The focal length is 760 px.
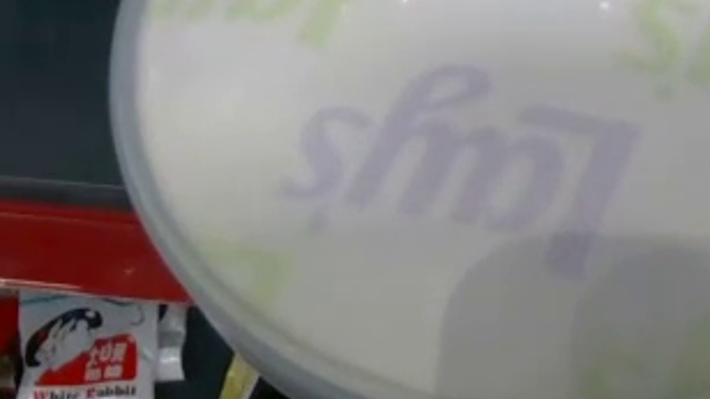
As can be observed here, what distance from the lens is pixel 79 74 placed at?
37.7cm

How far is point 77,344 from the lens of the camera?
2.313 ft

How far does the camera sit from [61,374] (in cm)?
69.4

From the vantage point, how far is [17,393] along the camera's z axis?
2.283 feet
